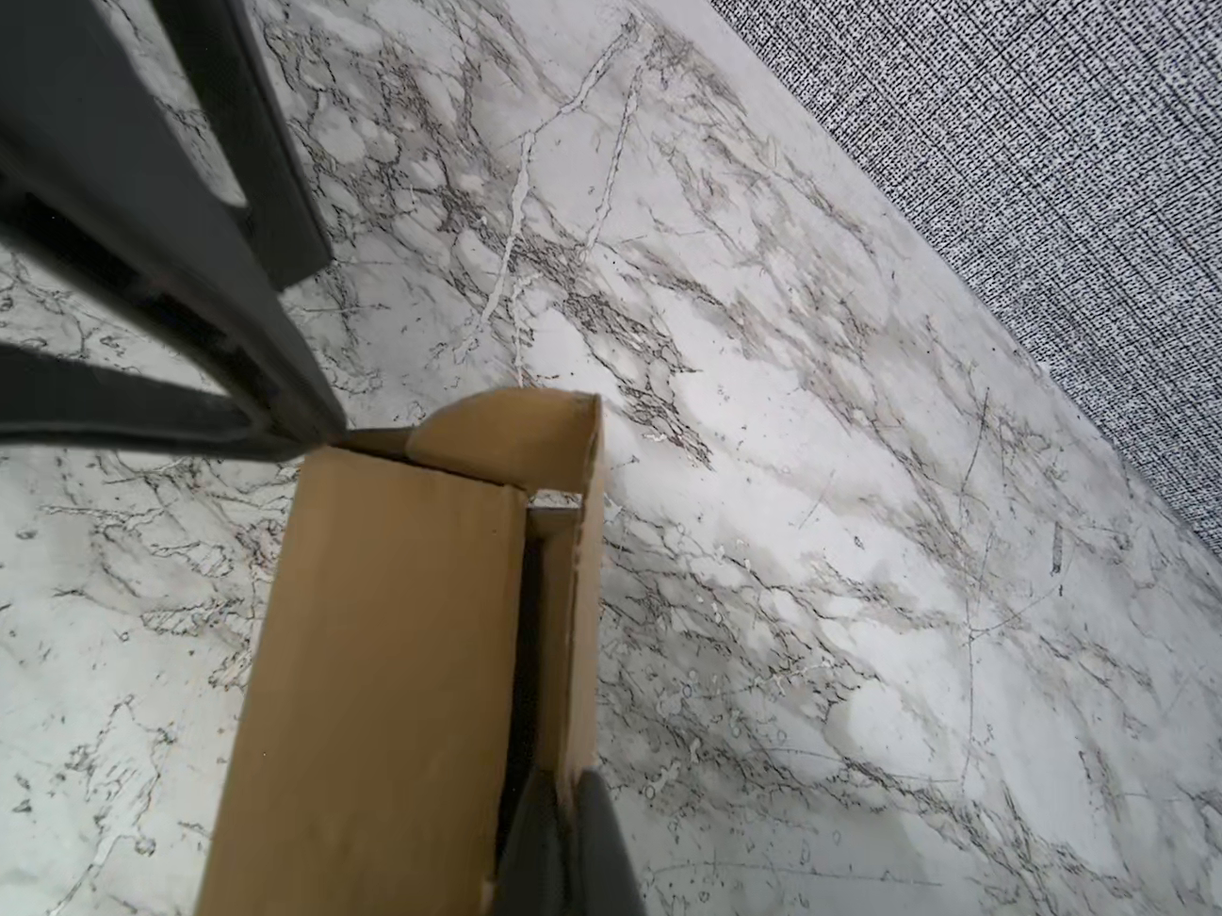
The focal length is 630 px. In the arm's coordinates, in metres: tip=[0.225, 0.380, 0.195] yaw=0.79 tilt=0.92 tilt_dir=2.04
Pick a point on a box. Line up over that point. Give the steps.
Box: at (431, 614)
Spot straight below the gripper: (515, 794)
Gap right in the picture ≈ -0.018 m
Gap up in the picture ≈ 0.029 m
Picture right, in the arm's axes = (cos(yaw), sin(yaw)) = (cos(0.79), sin(0.79)) = (0.704, 0.710)
Picture up, in the arm's axes = (-sin(yaw), cos(yaw)) = (-0.710, 0.704)
Move = gap right × picture right + gap up × picture up = -0.018 × (0.704, 0.710) + 0.029 × (-0.710, 0.704) = (-0.033, 0.008) m
Target = tip + move = (0.225, 0.380) + (-0.033, 0.008) = (0.192, 0.388) m
Length of the move = √((-0.033)² + 0.008²) = 0.034 m
Lined up to begin with (within 0.02 m)? 0.034 ≥ 0.02, so no
